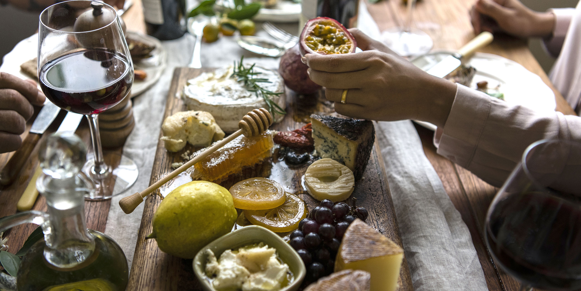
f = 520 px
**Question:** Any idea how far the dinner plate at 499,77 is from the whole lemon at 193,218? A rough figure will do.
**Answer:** 50 cm

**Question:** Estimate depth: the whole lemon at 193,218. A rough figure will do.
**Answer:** 42 cm

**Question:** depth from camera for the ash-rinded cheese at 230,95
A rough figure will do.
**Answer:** 62 cm

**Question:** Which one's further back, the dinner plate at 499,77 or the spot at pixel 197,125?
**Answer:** the dinner plate at 499,77

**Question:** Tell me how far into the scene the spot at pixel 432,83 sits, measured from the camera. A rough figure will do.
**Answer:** 54 cm

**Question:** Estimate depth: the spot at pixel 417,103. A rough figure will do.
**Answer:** 55 cm

